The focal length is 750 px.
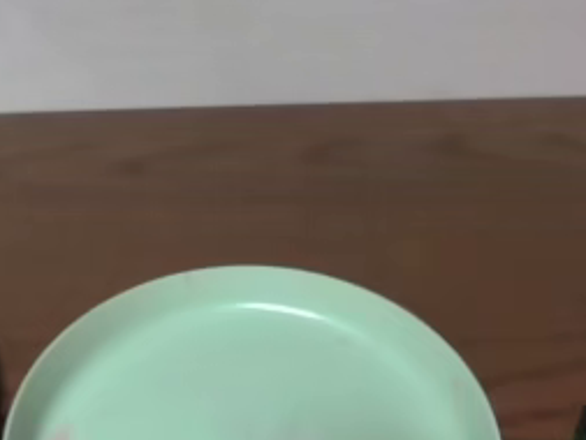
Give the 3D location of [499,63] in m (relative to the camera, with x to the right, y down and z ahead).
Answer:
(0.156, -0.122, 0.612)

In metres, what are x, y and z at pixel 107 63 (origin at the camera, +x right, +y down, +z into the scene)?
(-0.152, -0.128, 0.598)

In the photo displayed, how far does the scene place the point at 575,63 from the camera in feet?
2.013

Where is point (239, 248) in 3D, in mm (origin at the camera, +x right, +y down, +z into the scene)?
(-33, 17, 445)

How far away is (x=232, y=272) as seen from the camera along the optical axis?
363 millimetres

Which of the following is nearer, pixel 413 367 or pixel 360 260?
pixel 413 367

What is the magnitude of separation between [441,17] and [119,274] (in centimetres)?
32.6

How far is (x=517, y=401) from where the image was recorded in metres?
0.345

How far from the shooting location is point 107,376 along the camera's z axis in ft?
1.073

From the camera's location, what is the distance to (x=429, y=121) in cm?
59.9

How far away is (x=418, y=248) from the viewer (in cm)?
44.7

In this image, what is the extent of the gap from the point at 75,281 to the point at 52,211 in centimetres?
8.5

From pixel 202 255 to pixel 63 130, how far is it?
22.1 centimetres

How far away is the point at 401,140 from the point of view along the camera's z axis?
572mm

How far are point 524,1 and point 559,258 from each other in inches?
9.22

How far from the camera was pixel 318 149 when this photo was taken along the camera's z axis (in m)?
0.557

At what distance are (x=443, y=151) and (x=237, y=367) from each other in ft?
0.903

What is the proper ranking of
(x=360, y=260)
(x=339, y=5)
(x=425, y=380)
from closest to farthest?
(x=425, y=380), (x=360, y=260), (x=339, y=5)

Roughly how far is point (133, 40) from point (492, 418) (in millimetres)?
415

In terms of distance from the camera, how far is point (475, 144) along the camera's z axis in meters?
0.563

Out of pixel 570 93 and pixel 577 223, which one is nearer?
pixel 577 223

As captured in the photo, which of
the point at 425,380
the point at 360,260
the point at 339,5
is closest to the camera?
the point at 425,380
